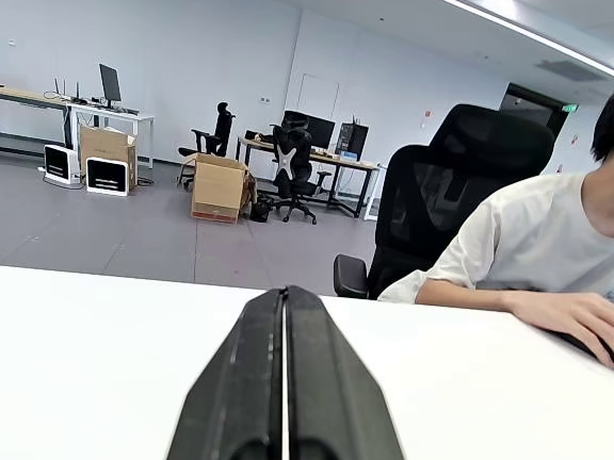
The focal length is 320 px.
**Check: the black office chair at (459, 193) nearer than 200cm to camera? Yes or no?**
yes

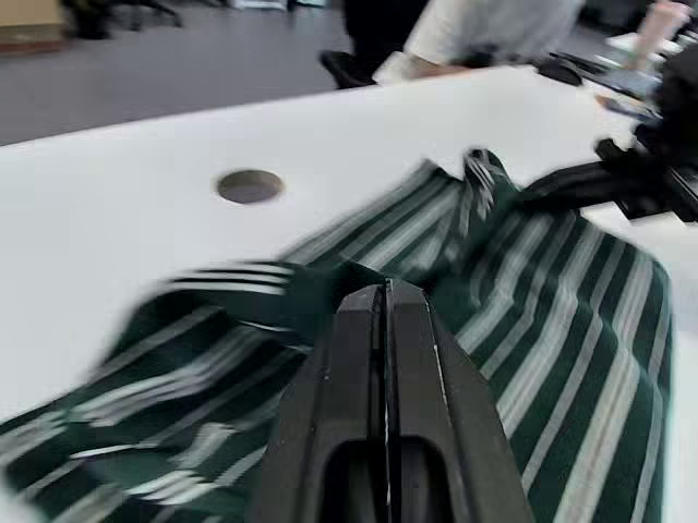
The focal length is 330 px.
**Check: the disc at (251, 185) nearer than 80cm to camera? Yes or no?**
yes

